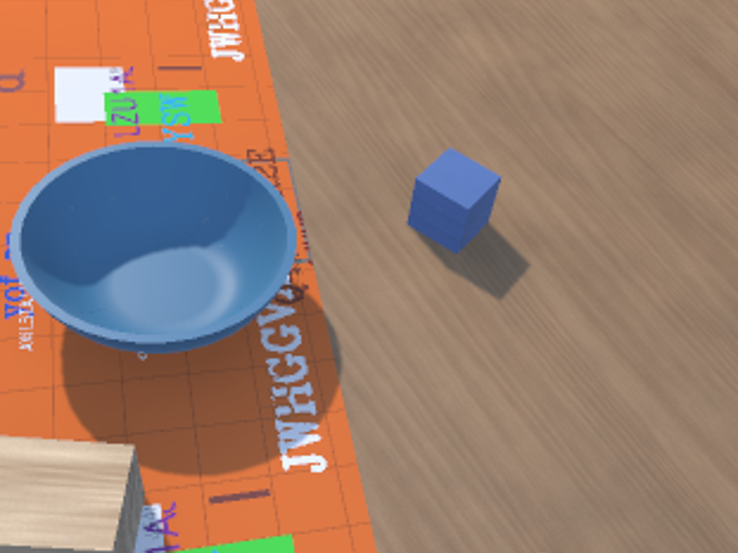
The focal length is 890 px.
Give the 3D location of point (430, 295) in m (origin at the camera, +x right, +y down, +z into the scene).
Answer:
(0.023, 0.008, 0.330)

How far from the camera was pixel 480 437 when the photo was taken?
29.0cm

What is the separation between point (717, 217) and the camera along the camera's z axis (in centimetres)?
37.6

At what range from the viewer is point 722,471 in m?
0.291

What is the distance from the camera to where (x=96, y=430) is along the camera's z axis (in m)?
0.278

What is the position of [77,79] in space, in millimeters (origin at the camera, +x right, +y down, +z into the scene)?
(-117, -78, 386)

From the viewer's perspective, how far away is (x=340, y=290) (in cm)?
32.7

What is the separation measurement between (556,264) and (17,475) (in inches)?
8.15

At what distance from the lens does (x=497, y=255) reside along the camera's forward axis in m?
0.347

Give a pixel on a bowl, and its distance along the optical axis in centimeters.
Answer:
(153, 245), 32.6 centimeters

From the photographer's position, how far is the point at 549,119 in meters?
0.406

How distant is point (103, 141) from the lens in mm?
364
